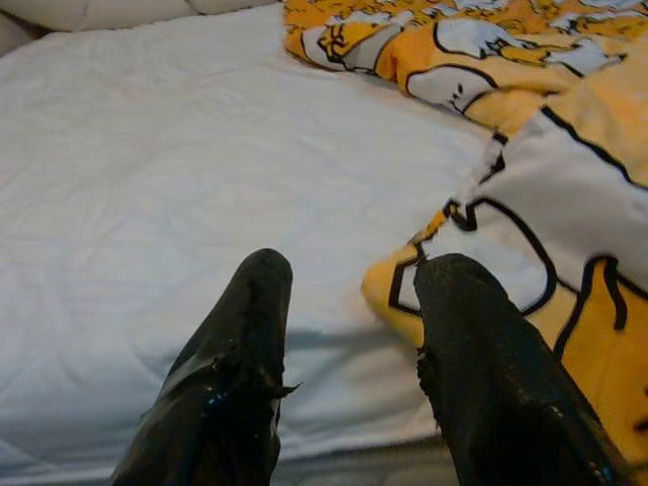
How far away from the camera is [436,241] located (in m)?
0.29

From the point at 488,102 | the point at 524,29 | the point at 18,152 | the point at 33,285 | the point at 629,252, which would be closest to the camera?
the point at 629,252

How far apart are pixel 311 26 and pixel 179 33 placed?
1.150 ft

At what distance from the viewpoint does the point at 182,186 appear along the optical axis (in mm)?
451

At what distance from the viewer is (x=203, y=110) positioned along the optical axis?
0.61 m

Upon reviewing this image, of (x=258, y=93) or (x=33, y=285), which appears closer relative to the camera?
(x=33, y=285)

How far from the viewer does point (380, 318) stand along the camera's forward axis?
281 mm

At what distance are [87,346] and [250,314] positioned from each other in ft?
0.96

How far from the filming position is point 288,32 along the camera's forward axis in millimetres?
844

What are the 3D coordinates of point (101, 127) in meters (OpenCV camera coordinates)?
(-0.327, -0.163, 0.607)

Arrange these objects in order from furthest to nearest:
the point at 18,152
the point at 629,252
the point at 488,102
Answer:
the point at 18,152, the point at 488,102, the point at 629,252

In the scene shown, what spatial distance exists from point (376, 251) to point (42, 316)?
27.4cm

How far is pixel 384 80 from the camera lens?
24.40 inches

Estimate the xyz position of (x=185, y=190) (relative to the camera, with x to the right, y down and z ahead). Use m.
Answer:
(-0.148, -0.050, 0.445)

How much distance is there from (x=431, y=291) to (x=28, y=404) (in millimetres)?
335

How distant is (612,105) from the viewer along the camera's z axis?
308mm

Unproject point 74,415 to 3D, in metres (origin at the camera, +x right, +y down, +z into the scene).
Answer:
(-0.180, 0.129, 0.298)

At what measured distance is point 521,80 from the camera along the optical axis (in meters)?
0.44

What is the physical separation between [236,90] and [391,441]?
1.857 feet

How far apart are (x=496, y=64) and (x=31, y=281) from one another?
52.2 cm

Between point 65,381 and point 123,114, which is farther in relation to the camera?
point 123,114

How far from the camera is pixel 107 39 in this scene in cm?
102.9

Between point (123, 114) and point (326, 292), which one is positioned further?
point (123, 114)
